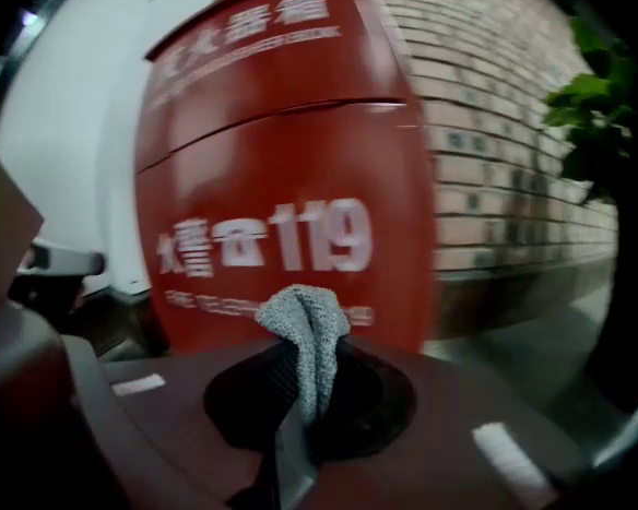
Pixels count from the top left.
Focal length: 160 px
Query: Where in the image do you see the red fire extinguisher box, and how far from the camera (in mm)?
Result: column 286, row 141, 103 millimetres
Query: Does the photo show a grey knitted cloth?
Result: yep
